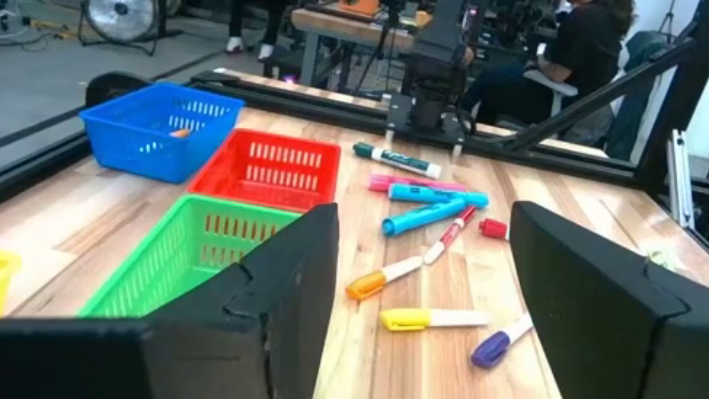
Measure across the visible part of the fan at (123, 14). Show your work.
Real size ≈ 54.3 cm
Endpoints: (81, 8), (156, 19)
Apparent size = sqrt((156 - 81)^2 + (19 - 8)^2) = 76 px
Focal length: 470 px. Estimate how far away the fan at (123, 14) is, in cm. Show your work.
Depth = focal length * real size / apparent size = 470 * 54.3 / 76 = 335.8 cm
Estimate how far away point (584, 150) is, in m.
0.835
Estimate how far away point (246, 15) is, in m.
3.889
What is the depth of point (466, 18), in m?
0.681
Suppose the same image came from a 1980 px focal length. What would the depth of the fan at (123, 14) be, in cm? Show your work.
Depth = focal length * real size / apparent size = 1980 * 54.3 / 76 = 1414.7 cm
